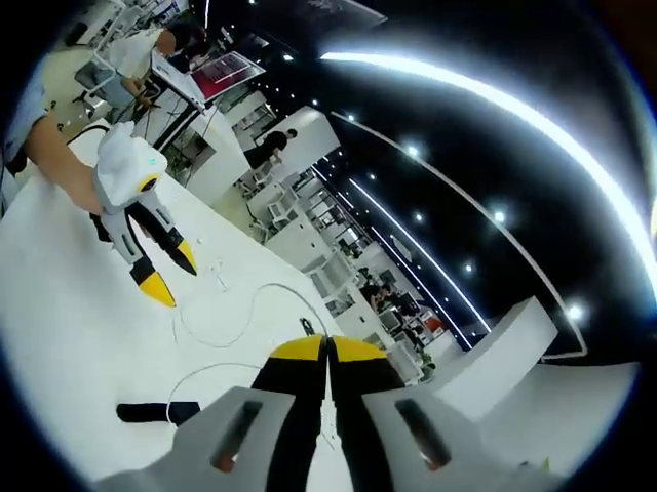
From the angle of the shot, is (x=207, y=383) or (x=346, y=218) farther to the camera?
(x=346, y=218)

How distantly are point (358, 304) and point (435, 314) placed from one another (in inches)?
109.78

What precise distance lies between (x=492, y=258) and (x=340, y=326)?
2.733 metres

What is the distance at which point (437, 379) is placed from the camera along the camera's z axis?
221.7 centimetres

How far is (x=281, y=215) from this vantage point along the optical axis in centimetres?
332.1

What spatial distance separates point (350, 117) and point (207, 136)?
319.8 centimetres

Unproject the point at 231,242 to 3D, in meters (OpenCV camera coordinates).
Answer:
(-0.300, -0.005, 0.631)

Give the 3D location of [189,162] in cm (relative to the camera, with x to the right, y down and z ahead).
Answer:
(-143.9, -85.2, 181.0)

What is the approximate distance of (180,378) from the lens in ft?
0.636

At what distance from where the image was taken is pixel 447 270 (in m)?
4.201

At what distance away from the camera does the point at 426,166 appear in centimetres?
273.9

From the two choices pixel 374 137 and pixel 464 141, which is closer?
pixel 464 141

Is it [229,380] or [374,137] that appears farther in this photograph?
[374,137]

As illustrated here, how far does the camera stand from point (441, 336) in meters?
4.021

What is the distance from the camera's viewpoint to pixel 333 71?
3082 mm

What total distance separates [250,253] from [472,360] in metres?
2.719

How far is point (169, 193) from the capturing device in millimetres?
446
